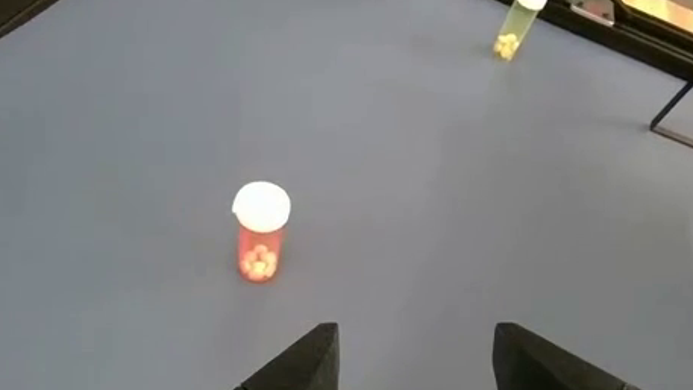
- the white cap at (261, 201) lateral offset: 7 cm to the left
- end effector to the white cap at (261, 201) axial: 14 cm
